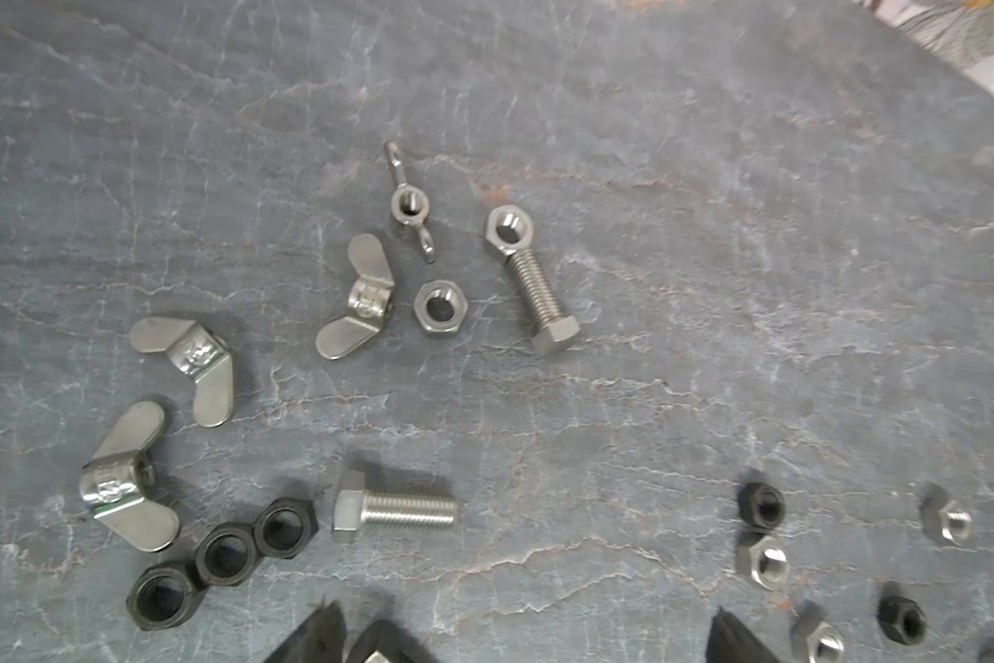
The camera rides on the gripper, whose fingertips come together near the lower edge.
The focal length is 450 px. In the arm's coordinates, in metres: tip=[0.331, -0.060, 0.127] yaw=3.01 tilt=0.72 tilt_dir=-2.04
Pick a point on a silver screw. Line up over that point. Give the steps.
Silver screw: at (365, 507)
Spot straight below the gripper: (449, 549)
Error right in the picture ≈ -0.037 m
Error up in the picture ≈ 0.019 m
Picture right, in the arm's axes = (cos(yaw), sin(yaw)) = (cos(3.01), sin(3.01)) = (-0.991, 0.131)
Picture up, in the arm's axes = (-sin(yaw), cos(yaw)) = (-0.131, -0.991)
Move = error right × picture right + error up × picture up = -0.037 × (-0.991, 0.131) + 0.019 × (-0.131, -0.991) = (0.034, -0.024) m
New position = tip + move = (0.331, -0.060) + (0.034, -0.024) = (0.365, -0.084) m
Distance to move = √(0.034² + (-0.024)²) = 0.042 m
Lined up before the move (within 0.02 m)? 0.042 ≥ 0.02, so no
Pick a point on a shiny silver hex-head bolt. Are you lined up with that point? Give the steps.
Shiny silver hex-head bolt: at (508, 232)
Spot straight below the gripper: (449, 549)
Error right in the picture ≈ 0.026 m
Error up in the picture ≈ 0.148 m
Picture right, in the arm's axes = (cos(yaw), sin(yaw)) = (cos(3.01), sin(3.01)) = (-0.991, 0.131)
Picture up, in the arm's axes = (-sin(yaw), cos(yaw)) = (-0.131, -0.991)
Move = error right × picture right + error up × picture up = 0.026 × (-0.991, 0.131) + 0.148 × (-0.131, -0.991) = (-0.045, -0.143) m
New position = tip + move = (0.331, -0.060) + (-0.045, -0.143) = (0.286, -0.203) m
Distance to move = √((-0.045)² + (-0.143)²) = 0.150 m
Lined up (within 0.02 m)? 0.150 ≥ 0.02, so no
